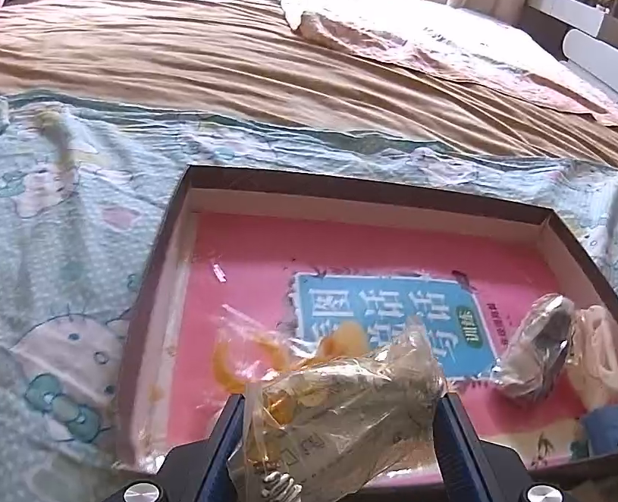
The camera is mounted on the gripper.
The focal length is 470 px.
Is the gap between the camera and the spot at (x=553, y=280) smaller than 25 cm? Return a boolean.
false

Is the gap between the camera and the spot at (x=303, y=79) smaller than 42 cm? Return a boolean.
false

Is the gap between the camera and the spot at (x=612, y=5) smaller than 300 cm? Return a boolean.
true

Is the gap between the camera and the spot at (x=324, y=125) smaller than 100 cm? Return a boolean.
true

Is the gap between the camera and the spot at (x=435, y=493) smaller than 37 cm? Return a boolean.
true

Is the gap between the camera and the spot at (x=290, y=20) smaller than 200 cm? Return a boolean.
true

